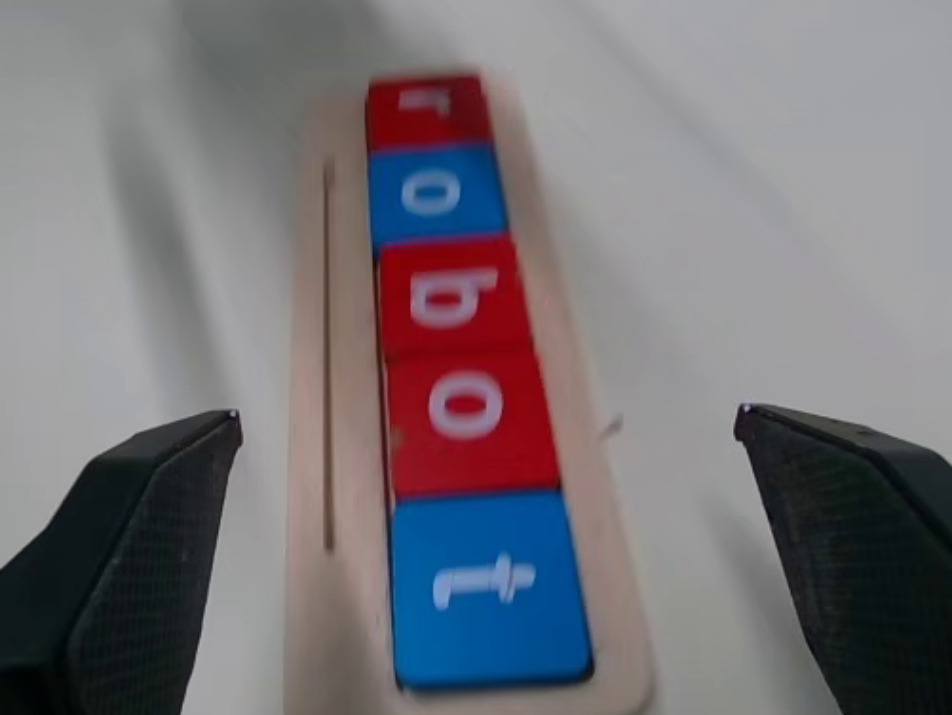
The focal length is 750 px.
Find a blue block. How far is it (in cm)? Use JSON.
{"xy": [487, 590], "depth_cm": 12.2}
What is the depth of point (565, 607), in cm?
12.1
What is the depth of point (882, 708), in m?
0.07
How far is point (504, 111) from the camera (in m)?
0.20
